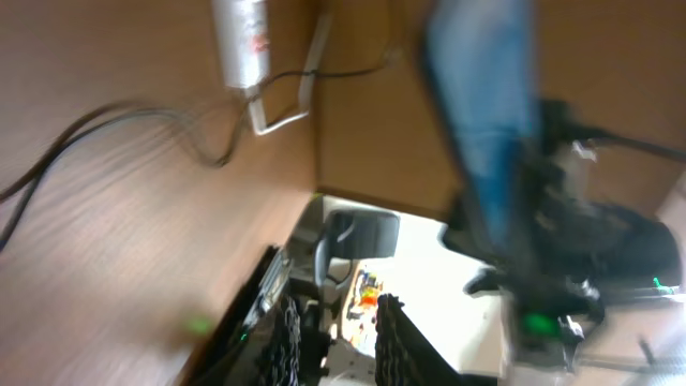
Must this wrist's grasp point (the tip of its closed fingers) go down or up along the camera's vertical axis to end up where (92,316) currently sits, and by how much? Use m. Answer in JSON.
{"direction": "down", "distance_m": 0.072}

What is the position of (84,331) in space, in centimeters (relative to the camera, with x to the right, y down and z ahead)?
(-21.8, 11.6, 28.9)

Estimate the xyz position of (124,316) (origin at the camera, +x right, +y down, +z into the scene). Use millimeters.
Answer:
(-211, 119, 333)

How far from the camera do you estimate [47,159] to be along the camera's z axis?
0.780ft

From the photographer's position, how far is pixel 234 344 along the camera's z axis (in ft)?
1.804

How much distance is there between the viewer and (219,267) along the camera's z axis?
50.0 centimetres

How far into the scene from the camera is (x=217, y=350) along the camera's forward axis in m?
0.529

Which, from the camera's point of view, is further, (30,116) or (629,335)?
(629,335)

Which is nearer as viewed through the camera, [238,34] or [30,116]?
[30,116]

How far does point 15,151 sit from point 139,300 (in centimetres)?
18.8

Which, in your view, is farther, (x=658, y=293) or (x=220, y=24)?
(x=220, y=24)

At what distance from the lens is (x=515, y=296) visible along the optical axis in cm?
30.8

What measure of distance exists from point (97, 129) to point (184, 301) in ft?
0.798

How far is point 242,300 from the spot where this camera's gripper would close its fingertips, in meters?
0.543

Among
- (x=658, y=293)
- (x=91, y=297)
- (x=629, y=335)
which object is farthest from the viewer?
(x=629, y=335)

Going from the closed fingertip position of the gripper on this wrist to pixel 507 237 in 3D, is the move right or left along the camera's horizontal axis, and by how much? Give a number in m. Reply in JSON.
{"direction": "right", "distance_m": 0.108}

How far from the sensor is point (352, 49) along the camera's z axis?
2.592 ft

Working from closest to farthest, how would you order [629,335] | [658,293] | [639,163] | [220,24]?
[658,293]
[220,24]
[639,163]
[629,335]

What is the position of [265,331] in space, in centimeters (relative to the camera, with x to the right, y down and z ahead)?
(-1.7, 2.9, 7.4)

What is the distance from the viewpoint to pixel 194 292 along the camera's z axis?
447 millimetres

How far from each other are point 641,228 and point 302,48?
1.987 feet

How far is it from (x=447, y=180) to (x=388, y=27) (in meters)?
0.385

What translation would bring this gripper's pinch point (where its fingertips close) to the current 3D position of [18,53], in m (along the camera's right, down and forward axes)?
(-0.198, -0.120, 0.116)

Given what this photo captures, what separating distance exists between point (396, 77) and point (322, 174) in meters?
0.349

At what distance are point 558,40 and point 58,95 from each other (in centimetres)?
75.2

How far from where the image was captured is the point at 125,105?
0.966 feet

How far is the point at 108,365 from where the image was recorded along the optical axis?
1.056 ft
